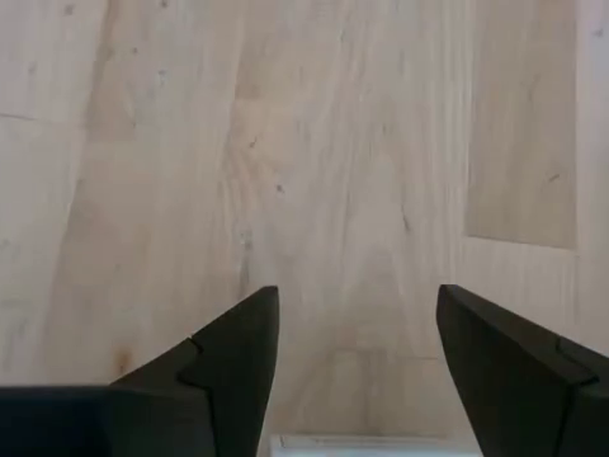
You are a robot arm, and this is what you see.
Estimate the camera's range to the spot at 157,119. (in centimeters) 14.7 centimeters
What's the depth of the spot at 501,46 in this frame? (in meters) 0.171 meters
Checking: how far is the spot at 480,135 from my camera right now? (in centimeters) 16.3 centimeters
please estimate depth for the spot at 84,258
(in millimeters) 136 millimeters
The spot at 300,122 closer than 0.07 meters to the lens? Nope
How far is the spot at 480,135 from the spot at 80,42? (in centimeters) 15.3 centimeters
